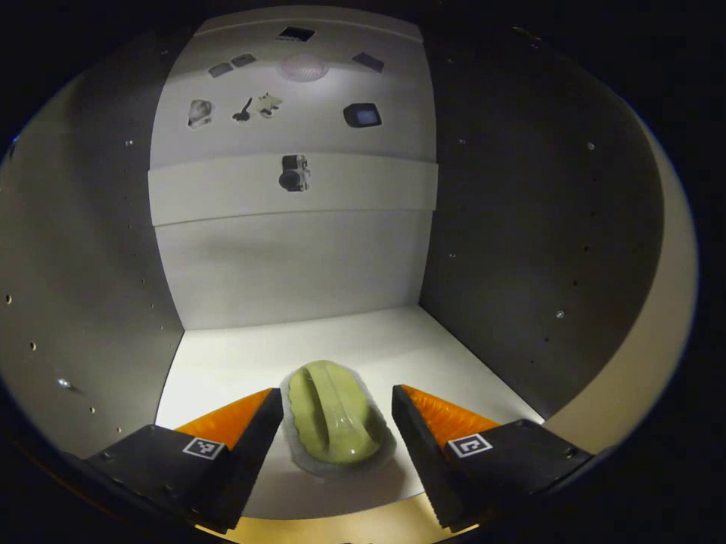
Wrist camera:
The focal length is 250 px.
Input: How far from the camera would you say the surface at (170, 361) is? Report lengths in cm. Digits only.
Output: 20
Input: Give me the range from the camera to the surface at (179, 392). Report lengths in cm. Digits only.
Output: 16
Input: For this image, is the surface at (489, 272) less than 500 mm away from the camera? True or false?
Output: true
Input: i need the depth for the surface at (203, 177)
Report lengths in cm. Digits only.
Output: 20
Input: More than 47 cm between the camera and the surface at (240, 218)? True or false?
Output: false
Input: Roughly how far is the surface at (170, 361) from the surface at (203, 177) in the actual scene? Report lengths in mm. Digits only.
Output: 243
